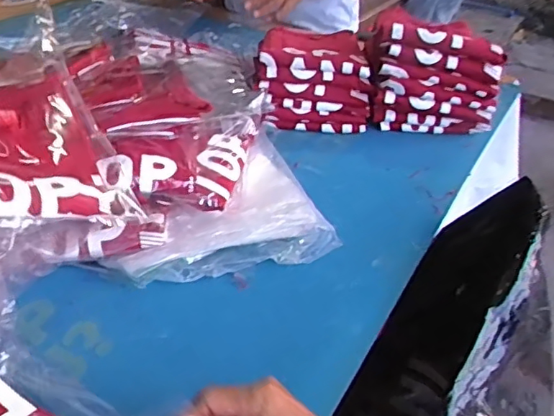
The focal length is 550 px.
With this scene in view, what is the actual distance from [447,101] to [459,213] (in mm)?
561

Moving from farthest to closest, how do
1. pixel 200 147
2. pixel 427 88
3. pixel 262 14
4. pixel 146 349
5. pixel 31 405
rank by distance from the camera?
pixel 262 14, pixel 427 88, pixel 200 147, pixel 146 349, pixel 31 405

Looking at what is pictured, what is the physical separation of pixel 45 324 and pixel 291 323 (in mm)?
256

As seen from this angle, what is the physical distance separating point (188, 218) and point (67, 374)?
0.244 meters

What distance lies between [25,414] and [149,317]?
15.7cm

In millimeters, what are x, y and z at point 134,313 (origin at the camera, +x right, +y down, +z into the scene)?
(-152, 112, 586)

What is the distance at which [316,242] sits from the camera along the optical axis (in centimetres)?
66.8

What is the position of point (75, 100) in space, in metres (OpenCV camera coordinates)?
(-0.258, -0.138, 0.705)

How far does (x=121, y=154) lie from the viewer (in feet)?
2.242

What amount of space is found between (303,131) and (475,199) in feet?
1.985

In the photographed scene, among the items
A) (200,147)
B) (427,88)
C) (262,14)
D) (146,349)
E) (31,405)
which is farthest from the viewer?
(262,14)

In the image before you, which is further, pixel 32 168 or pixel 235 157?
pixel 235 157

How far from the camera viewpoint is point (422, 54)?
854 mm

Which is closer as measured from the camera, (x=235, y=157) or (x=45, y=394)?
(x=45, y=394)

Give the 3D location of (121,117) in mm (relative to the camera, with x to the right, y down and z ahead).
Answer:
(-202, -117, 713)

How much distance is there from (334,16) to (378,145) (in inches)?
24.11

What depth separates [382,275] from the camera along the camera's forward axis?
63.9cm

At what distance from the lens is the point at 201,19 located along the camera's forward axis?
1398mm

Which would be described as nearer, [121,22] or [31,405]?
[31,405]

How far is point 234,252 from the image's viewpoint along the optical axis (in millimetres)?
661

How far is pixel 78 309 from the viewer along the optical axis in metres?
0.588

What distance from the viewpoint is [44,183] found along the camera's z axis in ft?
1.898

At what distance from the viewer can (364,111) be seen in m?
0.915
